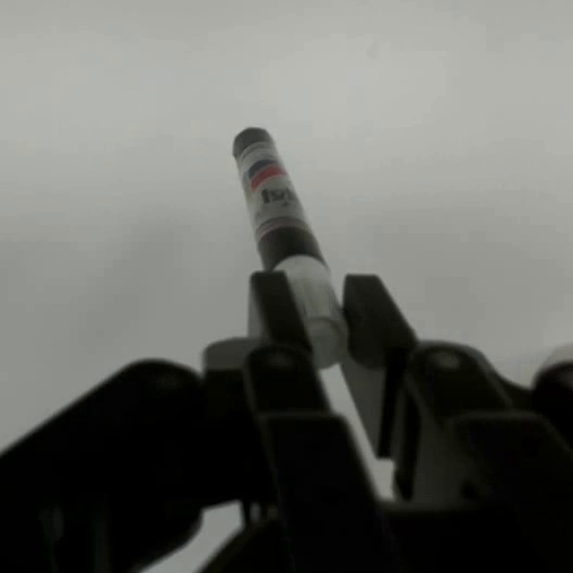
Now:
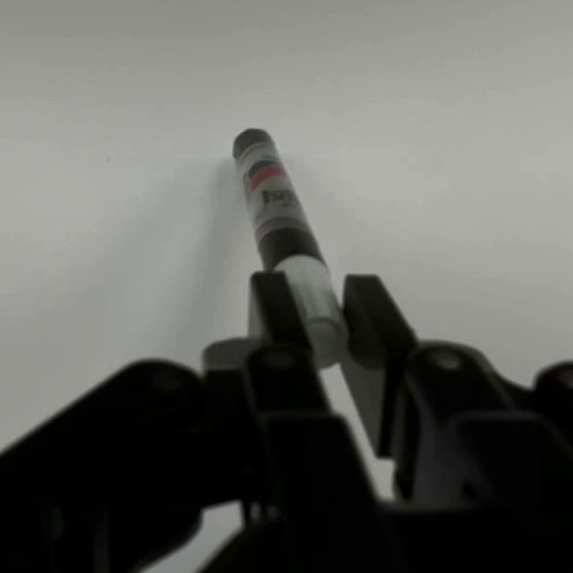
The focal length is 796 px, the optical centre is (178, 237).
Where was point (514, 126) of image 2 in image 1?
[435, 24]
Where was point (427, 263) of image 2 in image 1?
[353, 127]
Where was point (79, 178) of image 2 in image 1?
[101, 51]
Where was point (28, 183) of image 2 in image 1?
[63, 54]
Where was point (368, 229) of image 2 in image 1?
[313, 100]
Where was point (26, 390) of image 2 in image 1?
[61, 204]
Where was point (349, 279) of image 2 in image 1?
on the gripper
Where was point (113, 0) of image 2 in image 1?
out of view
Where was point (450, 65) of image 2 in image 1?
out of view
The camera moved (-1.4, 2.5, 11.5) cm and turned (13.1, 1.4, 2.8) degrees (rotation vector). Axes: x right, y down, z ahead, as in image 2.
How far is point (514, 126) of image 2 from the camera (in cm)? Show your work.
Match in image 1: (435, 24)
Lens distortion: small
With the camera's turn undone = (435, 24) rotated by (-13.1, -1.4, -2.8) degrees = (399, 200)
Disparity in x = 399 − 514 = -115 px
Pixels from centre = 399 − 178 = 221 px
Depth = (focal length × move right − pixels from centre × move ahead) ÷ disparity = (796 × (-1.4) − 221 × 11.5) ÷ (-115) = (-1114.4 − 2541.5) ÷ (-115) = -3655.9 ÷ (-115) = 31.8 cm
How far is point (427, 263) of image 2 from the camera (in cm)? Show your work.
Match in image 1: (353, 127)
Lens distortion: small
With the camera's turn undone = (353, 127) rotated by (-13.1, -1.4, -2.8) degrees = (331, 302)
Disparity in x = 331 − 427 = -96 px
Pixels from centre = 331 − 178 = 153 px
Depth = (focal length × move right − pixels from centre × move ahead) ÷ disparity = (796 × (-1.4) − 153 × 11.5) ÷ (-96) = (-1114.4 − 1759.5) ÷ (-96) = -2873.9 ÷ (-96) = 29.9 cm
